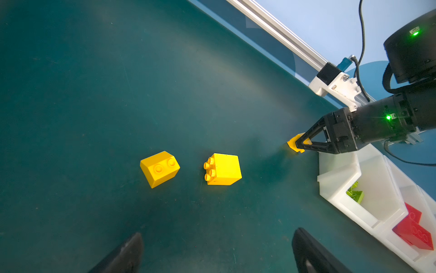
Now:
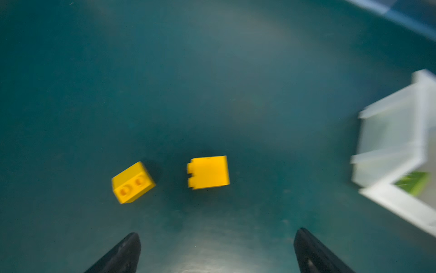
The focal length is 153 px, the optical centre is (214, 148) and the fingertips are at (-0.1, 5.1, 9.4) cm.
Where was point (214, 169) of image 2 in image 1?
[231, 164]
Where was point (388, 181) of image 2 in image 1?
[343, 191]
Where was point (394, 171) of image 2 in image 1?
[346, 183]
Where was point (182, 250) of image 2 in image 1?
[198, 240]
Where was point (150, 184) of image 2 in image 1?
[179, 168]
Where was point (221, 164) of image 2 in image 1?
[235, 161]
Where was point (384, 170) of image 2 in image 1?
[339, 183]
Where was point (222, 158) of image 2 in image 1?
[235, 157]
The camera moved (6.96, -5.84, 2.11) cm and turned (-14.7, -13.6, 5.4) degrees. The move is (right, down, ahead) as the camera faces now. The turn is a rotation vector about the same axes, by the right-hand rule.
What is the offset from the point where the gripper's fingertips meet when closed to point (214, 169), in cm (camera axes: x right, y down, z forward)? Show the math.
Match in image 1: (231, 164)
Lens distortion: small
With the camera's turn undone = (231, 164) rotated by (14.7, 13.6, -5.4) degrees = (270, 121)
Disparity in x = 270 - 214 = 56 px
Pixels from centre = 270 - 214 = 56 px
Depth = (focal length × move right - pixels from centre × move ahead) / disparity = (153 × 6.96 - 56 × 2.11) / 56 = (1064.88 - 118.16) / 56 = 946.72 / 56 = 16.9 cm
Right of the camera ≈ 0.0 cm
Down from the camera ≈ 2.1 cm
Offset = (right, down, depth) - fingertips = (0.0, 2.1, 16.9) - (-0.1, 5.1, 9.4) = (0.1, -3.0, 7.5) cm
Would closing now pinch that exact spot? no
